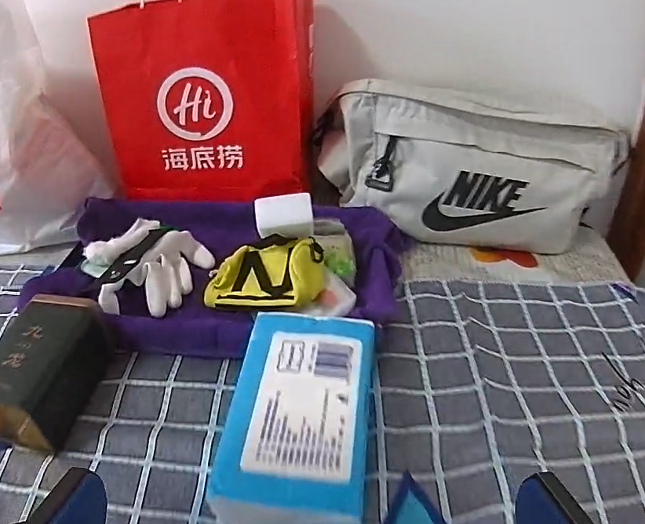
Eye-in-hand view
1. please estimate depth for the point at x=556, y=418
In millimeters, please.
Depth: 342 mm.
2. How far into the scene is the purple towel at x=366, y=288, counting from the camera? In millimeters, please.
Its depth is about 443 mm.
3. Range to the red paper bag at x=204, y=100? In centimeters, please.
About 49.0 cm from the camera.
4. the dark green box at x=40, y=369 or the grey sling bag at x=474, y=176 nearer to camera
The dark green box, it seems.
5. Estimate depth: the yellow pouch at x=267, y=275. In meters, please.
Approximately 0.448 m.
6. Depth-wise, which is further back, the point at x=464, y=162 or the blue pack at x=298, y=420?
The point at x=464, y=162 is the farther one.
